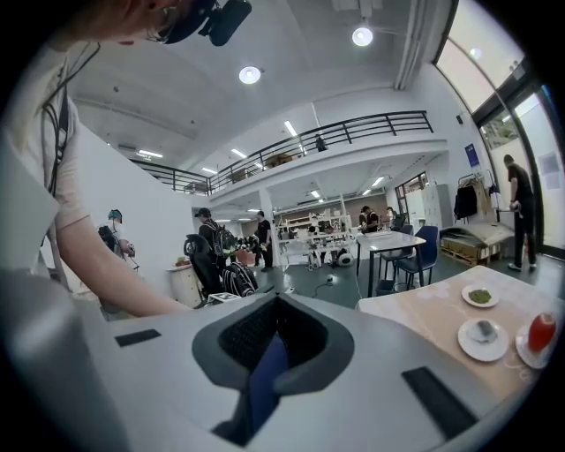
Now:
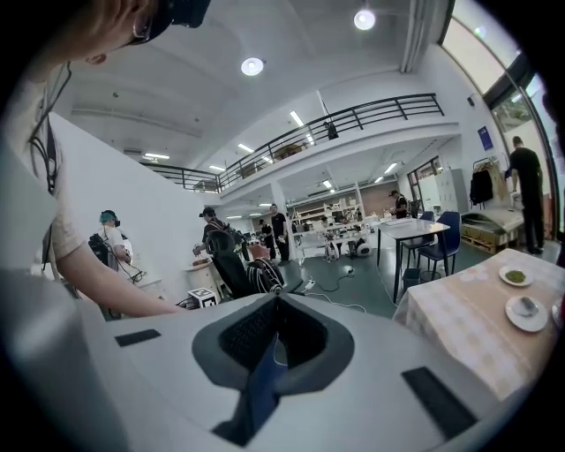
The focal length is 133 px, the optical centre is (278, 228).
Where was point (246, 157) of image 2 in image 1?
[238, 162]
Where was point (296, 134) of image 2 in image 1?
[287, 144]
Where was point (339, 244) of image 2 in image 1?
[323, 253]
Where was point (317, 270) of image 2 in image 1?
[298, 277]
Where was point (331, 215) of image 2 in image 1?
[317, 225]
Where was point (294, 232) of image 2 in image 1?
[280, 239]
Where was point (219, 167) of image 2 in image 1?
[211, 170]
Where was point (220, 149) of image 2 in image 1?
[213, 152]
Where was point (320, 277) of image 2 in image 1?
[300, 284]
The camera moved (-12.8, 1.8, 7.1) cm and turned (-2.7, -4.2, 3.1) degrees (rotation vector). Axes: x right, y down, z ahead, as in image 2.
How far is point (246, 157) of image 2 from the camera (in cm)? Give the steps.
In image 1: (238, 162)
Lens distortion: too large to triangulate
Depth by eye ~ 430.8 cm
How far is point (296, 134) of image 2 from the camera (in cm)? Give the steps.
In image 1: (287, 144)
Lens distortion: too large to triangulate
Depth by eye ~ 359.5 cm
